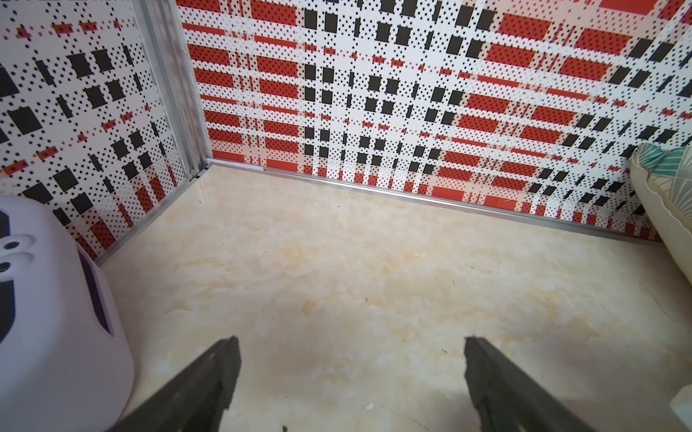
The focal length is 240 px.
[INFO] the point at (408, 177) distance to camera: 52.2 cm
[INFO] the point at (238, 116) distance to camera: 46.9 cm
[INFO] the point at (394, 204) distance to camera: 45.4 cm
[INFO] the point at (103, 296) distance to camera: 22.5 cm
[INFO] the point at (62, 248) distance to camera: 19.2 cm
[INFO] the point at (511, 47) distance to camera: 36.4 cm
